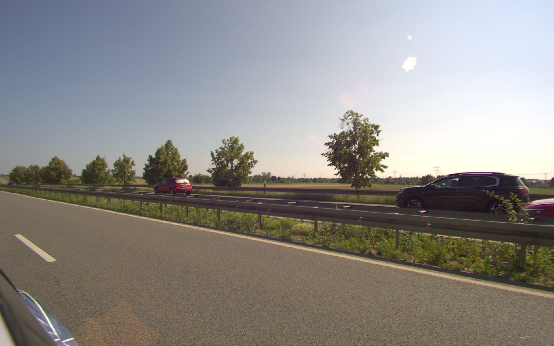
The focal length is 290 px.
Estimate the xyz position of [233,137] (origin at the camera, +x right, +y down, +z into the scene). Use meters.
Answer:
(-4.53, -3.83, 33.26)

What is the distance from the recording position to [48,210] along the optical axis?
45.4ft

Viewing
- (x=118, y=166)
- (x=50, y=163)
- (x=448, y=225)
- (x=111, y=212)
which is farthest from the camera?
(x=50, y=163)

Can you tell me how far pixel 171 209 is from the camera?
12934mm

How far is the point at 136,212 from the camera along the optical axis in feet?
40.7

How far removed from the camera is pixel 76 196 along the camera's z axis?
20.4 metres

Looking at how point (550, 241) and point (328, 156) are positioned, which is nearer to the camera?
point (550, 241)

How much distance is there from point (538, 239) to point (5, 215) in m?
16.6

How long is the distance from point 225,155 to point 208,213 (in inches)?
759

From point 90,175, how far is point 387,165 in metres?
61.2

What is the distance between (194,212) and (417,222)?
837 centimetres

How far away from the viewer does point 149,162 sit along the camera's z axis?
4099 centimetres

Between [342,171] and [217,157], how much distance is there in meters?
15.4

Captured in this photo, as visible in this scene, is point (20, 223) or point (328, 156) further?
point (328, 156)

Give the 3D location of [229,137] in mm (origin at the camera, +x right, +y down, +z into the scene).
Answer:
(-4901, -3805, 32998)

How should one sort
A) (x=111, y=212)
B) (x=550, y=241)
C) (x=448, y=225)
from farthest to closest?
(x=111, y=212) > (x=448, y=225) > (x=550, y=241)

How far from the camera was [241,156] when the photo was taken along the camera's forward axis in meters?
32.5

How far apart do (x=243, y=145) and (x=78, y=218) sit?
74.5 feet

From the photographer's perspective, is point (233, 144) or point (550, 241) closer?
point (550, 241)

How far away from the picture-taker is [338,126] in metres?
22.9

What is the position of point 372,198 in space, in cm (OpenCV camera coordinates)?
(601, 156, 1734)

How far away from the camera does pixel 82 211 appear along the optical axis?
1289 cm

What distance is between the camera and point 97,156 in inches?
2458
